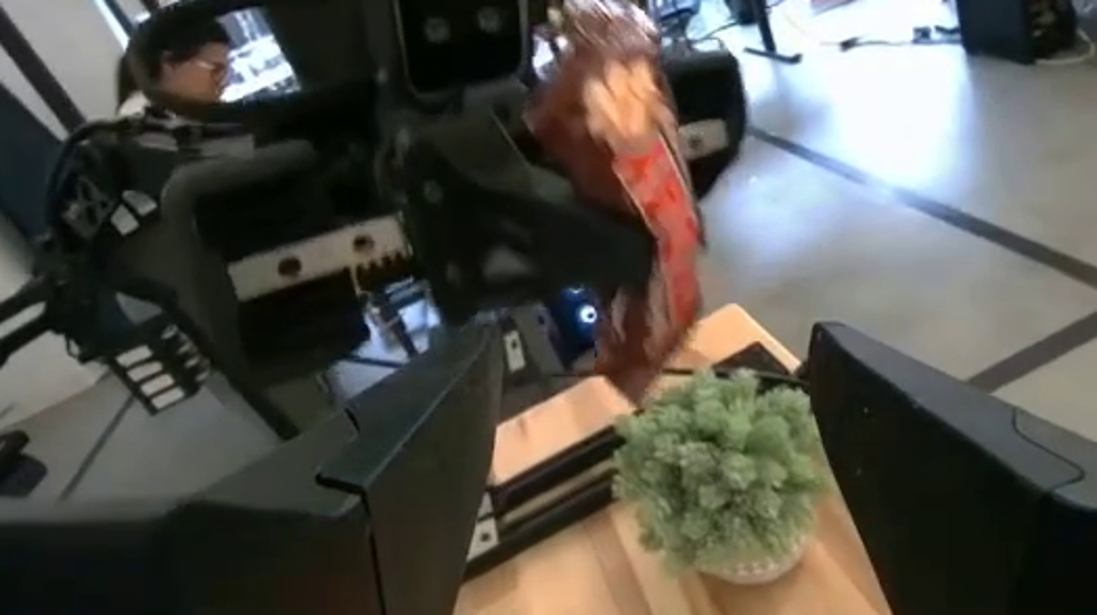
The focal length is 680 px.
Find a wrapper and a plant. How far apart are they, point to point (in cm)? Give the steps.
Wrapper: at (603, 116), depth ~ 13.7 cm
Plant: at (721, 477), depth ~ 42.9 cm
Difference across the image ~ 18.7 cm
Depth difference = 42.9 - 13.7 = 29.2 cm
Straight-line distance = sqrt(difference across the image**2 + depth difference**2) = sqrt(18.7**2 + 29.2**2) = 34.7 cm
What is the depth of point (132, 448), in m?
2.873
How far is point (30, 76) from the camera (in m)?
1.380
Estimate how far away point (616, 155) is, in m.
0.138
